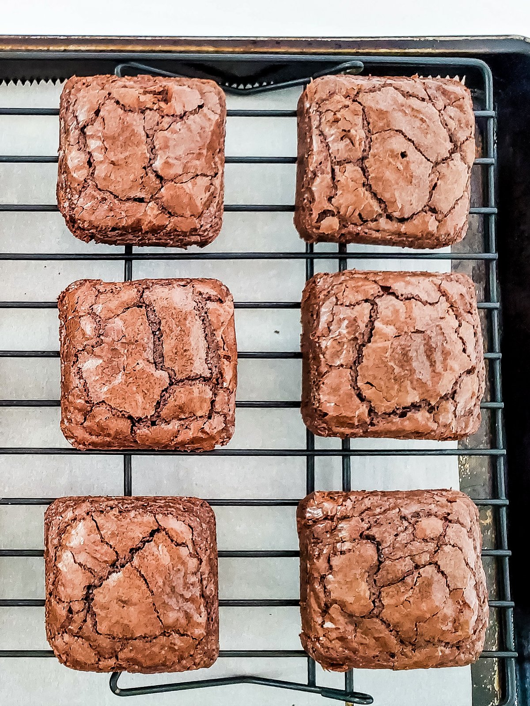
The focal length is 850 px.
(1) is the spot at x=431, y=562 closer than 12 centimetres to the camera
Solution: no
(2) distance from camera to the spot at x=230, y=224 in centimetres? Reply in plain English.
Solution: Looking through the camera, the spot at x=230, y=224 is about 34.2 centimetres away.
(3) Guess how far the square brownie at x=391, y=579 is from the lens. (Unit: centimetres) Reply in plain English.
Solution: Relative to the camera, the square brownie at x=391, y=579 sits at a depth of 29.8 centimetres.
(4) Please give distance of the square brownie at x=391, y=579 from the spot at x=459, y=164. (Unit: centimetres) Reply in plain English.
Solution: The Euclidean distance from the square brownie at x=391, y=579 to the spot at x=459, y=164 measures 15.1 centimetres.
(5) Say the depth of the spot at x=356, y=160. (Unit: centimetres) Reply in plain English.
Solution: The depth of the spot at x=356, y=160 is 30.4 centimetres.
